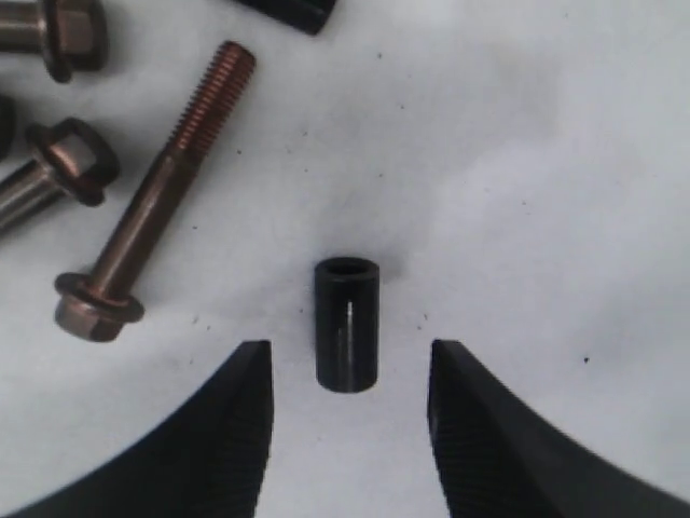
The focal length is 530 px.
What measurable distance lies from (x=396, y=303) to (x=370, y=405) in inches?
1.26

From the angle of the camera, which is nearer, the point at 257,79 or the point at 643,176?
the point at 257,79

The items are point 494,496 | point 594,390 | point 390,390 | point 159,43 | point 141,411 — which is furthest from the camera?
point 594,390

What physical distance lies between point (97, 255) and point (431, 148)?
8.3 centimetres

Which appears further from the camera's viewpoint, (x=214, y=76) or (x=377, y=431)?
(x=377, y=431)

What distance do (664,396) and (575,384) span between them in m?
0.043

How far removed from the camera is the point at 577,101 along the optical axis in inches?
5.74

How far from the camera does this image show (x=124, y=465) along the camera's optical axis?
0.071 meters

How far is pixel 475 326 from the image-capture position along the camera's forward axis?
0.158 m

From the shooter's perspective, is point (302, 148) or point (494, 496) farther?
point (302, 148)

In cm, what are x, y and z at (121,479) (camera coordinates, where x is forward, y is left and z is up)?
(6.7, 2.8, -3.0)

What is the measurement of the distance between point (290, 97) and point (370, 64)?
2.1 cm

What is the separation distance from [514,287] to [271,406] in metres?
0.081

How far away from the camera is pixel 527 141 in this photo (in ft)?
0.475

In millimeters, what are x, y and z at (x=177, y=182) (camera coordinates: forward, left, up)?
(113, 36, 11)

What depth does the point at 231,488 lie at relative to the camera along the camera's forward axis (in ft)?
0.277

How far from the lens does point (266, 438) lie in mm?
111

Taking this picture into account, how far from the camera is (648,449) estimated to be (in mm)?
200

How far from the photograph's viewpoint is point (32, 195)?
0.103 meters

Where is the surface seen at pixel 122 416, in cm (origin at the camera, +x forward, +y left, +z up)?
(13.2, 5.5, -4.4)

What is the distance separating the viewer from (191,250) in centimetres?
12.5

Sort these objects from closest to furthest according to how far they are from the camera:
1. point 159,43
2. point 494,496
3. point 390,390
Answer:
point 494,496 < point 159,43 < point 390,390

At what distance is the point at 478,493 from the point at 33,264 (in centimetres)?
9.9
